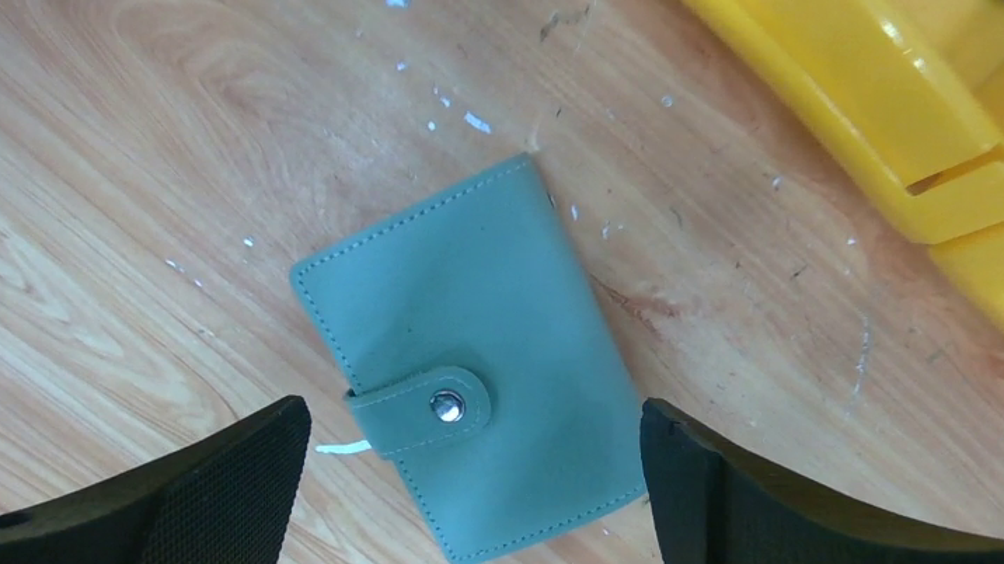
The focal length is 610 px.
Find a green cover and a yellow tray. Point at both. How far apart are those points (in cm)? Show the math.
Green cover: at (448, 300), depth ≈ 16.2 cm
Yellow tray: at (938, 87), depth ≈ 12.6 cm
Gap across the image ≈ 11.5 cm
Depth gap = 16.2 − 12.6 = 3.6 cm
Straight-line distance = √(gap across the image² + depth gap²) = √(11.5² + 3.6²) = 12.1 cm
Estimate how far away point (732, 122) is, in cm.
17.1
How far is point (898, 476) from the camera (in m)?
0.195
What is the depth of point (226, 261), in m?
0.186
